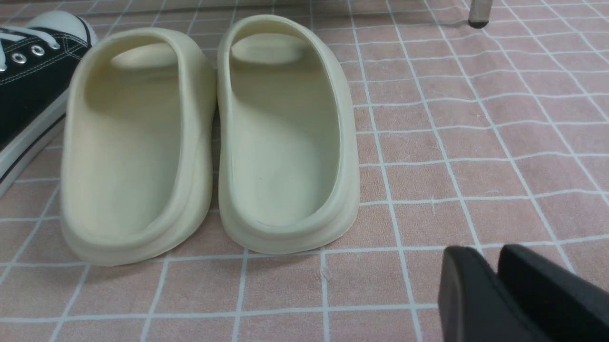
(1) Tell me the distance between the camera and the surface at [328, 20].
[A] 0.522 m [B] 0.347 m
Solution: [A]
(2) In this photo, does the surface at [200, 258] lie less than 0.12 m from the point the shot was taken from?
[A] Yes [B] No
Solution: [B]
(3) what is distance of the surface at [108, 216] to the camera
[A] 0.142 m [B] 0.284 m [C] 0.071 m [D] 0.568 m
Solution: [B]
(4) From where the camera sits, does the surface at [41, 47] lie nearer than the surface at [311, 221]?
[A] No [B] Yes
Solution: [A]
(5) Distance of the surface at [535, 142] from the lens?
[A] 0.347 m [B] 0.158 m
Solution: [A]
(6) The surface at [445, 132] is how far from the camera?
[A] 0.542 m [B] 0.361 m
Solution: [B]
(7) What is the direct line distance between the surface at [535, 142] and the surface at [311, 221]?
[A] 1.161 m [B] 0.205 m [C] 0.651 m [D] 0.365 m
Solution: [B]
